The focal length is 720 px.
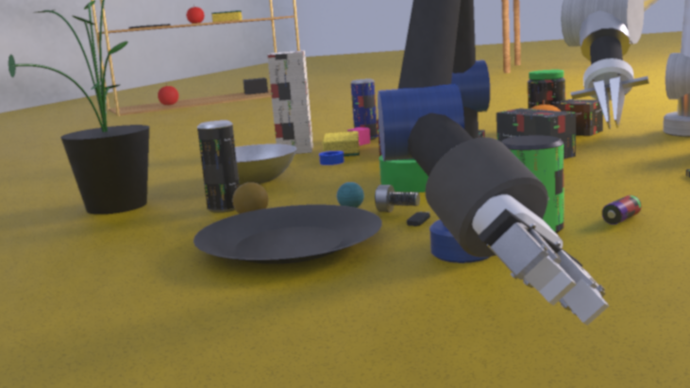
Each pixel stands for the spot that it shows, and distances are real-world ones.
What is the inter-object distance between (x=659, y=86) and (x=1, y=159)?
6.064 ft

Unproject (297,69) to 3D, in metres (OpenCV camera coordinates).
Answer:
(-0.098, -0.258, 1.485)

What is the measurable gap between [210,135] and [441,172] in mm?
624

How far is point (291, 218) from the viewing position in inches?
38.50

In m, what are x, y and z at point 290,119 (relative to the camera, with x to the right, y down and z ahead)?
(-0.115, -0.157, 1.509)

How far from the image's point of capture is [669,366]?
21.18 inches

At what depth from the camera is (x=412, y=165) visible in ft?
3.611

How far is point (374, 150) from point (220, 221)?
601mm

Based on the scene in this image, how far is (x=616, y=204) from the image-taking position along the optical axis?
875 mm

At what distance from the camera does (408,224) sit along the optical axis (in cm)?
93.6

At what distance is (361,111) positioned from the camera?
1.603 metres

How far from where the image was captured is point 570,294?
1.485ft

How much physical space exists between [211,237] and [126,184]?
0.948 feet

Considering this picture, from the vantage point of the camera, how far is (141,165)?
1134 millimetres

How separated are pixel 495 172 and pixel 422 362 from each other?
0.184 metres

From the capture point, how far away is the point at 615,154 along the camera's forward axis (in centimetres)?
127.5

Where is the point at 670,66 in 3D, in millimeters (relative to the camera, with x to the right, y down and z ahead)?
(613, -240, 1377)
